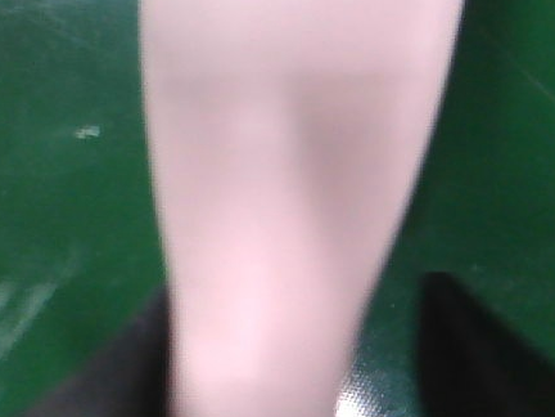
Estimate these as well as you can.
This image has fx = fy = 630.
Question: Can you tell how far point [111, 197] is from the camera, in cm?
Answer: 14.8cm

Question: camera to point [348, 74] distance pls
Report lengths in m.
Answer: 0.085m

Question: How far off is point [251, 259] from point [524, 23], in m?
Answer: 0.090m

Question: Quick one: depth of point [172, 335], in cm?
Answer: 10.0cm

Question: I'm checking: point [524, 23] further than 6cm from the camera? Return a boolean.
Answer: true

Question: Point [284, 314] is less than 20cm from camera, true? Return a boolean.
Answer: true

